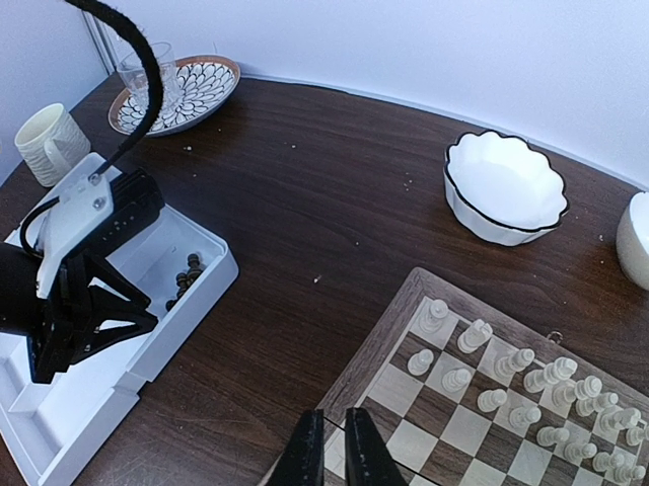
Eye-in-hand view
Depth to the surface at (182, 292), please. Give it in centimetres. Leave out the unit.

29.2

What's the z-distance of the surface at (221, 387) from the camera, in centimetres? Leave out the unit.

25.2

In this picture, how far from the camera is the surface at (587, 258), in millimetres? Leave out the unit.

306

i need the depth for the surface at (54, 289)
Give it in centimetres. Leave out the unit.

15.3

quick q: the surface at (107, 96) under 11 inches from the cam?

No

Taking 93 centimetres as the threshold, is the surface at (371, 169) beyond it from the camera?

No

